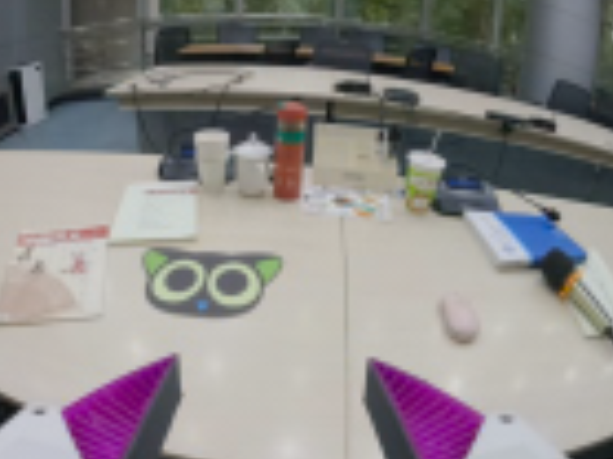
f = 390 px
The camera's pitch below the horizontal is 32 degrees.
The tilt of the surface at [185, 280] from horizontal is 1 degree.
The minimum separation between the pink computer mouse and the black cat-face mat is 283 millimetres.
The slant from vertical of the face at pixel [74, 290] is 90 degrees.
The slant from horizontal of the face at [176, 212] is 1 degree.
